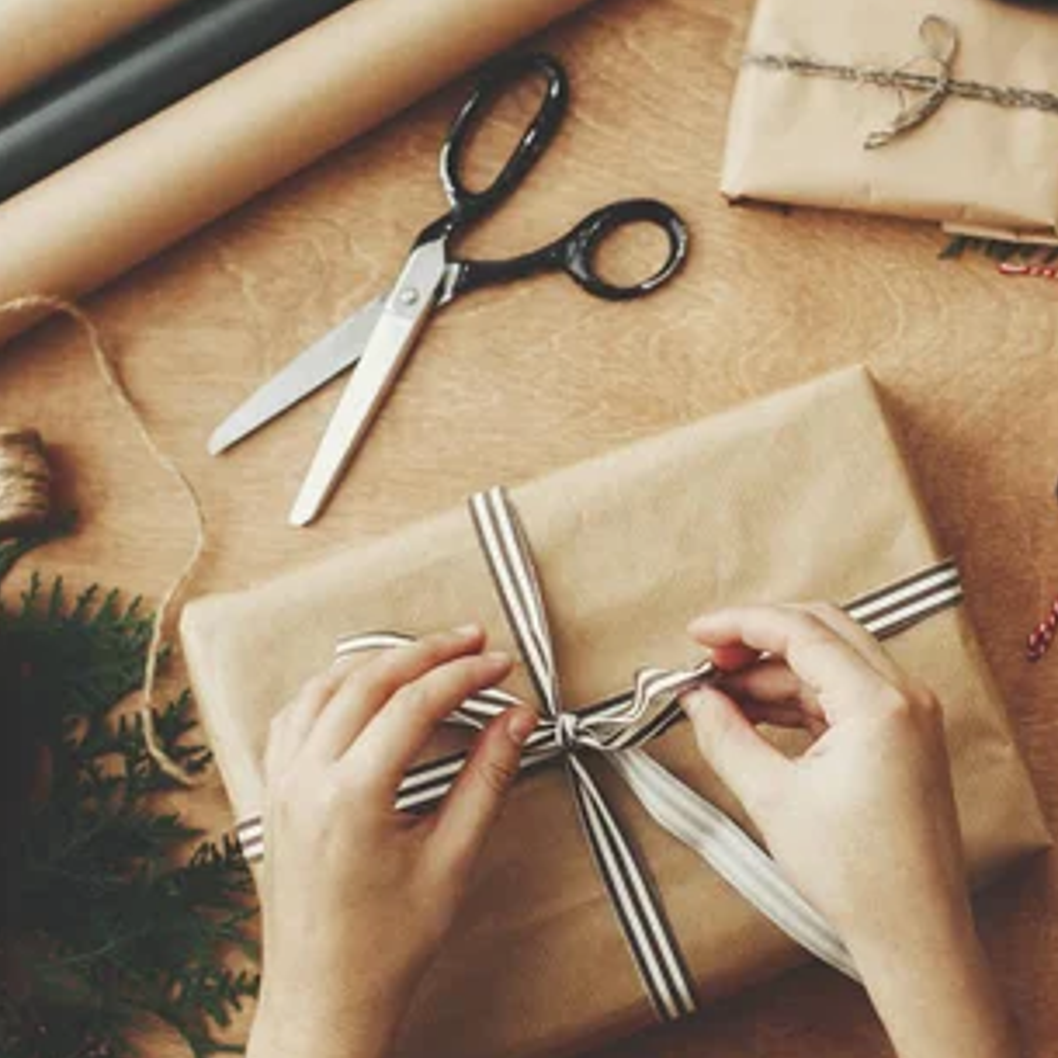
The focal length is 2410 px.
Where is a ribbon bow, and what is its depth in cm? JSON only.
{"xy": [629, 761], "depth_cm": 84.0}
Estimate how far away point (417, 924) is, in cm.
79.4
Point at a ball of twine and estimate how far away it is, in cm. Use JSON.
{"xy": [29, 483], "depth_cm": 89.2}
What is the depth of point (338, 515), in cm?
91.2
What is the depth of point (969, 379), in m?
0.93
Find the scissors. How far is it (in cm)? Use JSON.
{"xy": [445, 282], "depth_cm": 91.4}
